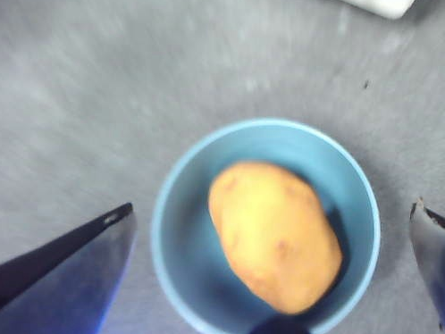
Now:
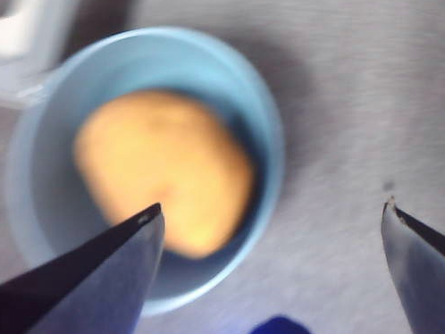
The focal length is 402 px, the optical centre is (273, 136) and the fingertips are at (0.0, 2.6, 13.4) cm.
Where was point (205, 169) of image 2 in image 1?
[318, 237]
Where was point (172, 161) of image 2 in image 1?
[290, 221]
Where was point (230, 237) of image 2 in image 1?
[313, 305]
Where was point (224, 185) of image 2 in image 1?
[327, 256]
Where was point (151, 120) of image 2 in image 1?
[280, 184]
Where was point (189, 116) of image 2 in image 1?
[307, 192]
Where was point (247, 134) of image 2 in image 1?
[340, 225]
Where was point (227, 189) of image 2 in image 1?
[328, 260]
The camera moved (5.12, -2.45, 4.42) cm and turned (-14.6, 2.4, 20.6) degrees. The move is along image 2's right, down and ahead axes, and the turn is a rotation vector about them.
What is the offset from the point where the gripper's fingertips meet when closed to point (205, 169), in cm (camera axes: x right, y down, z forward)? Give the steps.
In image 1: (318, 237)
Lens distortion: small
Corrected for the turn = (318, 237) rotated by (14.6, -2.4, -20.6) degrees = (314, 116)
Parallax in x = 314 − 205 = 109 px
Pixels from centre = 314 − 273 = 41 px
Depth = (focal length × move right − pixels from centre × move ahead) ÷ parallax = (402 × 5.12 − 41 × 4.42) ÷ 109 = (2058.24 − 181.22) ÷ 109 = 1877.02 ÷ 109 = 17.2 cm
Right of the camera = (x − centre x) × depth ÷ focal length = (205 − 273) × 17.2 ÷ 402 = -2.9 cm
Down from the camera = (y − centre y) × depth ÷ focal length = (169 − 136) × 17.2 ÷ 402 = 1.4 cm
From the fingertips = (right, down, depth) − fingertips = (-2.9, 1.4, 17.2) − (0.0, 2.6, 13.4) = (-2.9, -1.2, 3.8) cm
Between the fingers? no
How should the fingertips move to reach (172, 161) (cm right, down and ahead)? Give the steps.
In image 1: (290, 221)
Lens distortion: small
Corrected for the turn = (290, 221) rotated by (14.6, -2.4, -20.6) degrees = (283, 111)
Parallax in x = 283 − 172 = 111 px
Pixels from centre = 283 − 273 = 10 px
Depth = (focal length × move right − pixels from centre × move ahead) ÷ parallax = (402 × 5.12 − 10 × 4.42) ÷ 111 = (2058.24 − 44.2) ÷ 111 = 2014.04 ÷ 111 = 18.1 cm
Right of the camera = (x − centre x) × depth ÷ focal length = (172 − 273) × 18.1 ÷ 402 = -4.5 cm
Down from the camera = (y − centre y) × depth ÷ focal length = (161 − 136) × 18.1 ÷ 402 = 1.1 cm
From the fingertips = (right, down, depth) − fingertips = (-4.5, 1.1, 18.1) − (0.0, 2.6, 13.4) = (-4.5, -1.5, 4.7) cm
Between the fingers? no
